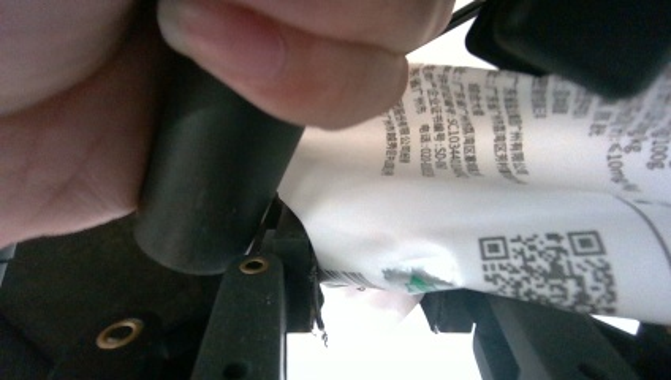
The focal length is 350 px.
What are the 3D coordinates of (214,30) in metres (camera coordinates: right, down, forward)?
(-0.016, -0.021, 0.045)

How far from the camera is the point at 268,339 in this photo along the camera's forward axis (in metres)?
0.055

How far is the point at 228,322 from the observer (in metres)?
0.059

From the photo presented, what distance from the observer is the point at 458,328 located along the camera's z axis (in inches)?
3.16

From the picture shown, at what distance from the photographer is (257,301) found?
6.4 cm

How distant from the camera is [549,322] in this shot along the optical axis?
0.060 m

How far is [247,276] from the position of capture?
73 mm

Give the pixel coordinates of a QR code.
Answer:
[548, 274]

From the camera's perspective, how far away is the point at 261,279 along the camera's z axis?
0.071 m

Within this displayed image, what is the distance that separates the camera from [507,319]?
0.206ft

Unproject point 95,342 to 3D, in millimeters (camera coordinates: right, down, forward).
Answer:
(-40, 26, 57)
